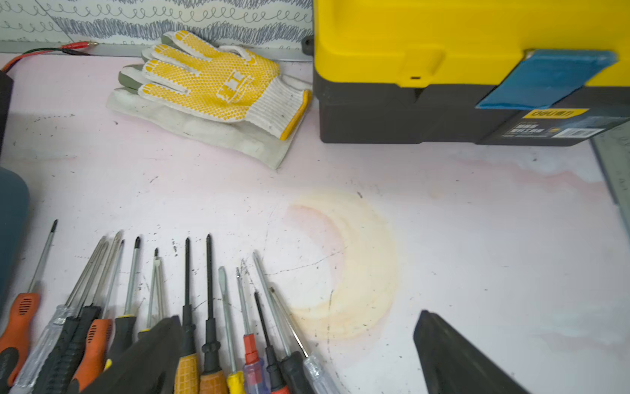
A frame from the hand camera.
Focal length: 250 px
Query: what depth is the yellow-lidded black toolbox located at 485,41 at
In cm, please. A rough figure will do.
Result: 18 centimeters.
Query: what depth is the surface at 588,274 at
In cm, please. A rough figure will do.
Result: 31 centimeters.
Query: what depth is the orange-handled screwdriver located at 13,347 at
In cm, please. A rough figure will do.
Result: 22 centimeters.
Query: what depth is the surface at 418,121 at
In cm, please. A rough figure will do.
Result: 28 centimeters.
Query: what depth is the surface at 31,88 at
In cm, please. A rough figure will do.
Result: 32 centimeters.
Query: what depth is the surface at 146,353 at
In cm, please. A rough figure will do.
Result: 7 centimeters.
